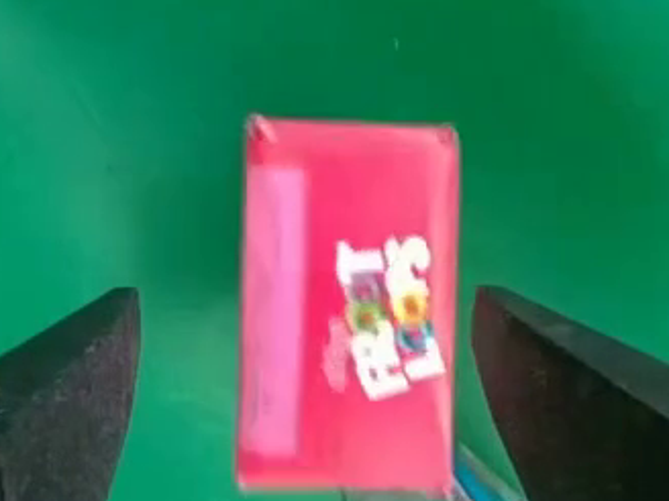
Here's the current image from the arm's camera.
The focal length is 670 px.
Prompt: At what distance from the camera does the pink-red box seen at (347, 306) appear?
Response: 125 millimetres

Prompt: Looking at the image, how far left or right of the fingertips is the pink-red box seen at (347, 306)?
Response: right 6 millimetres

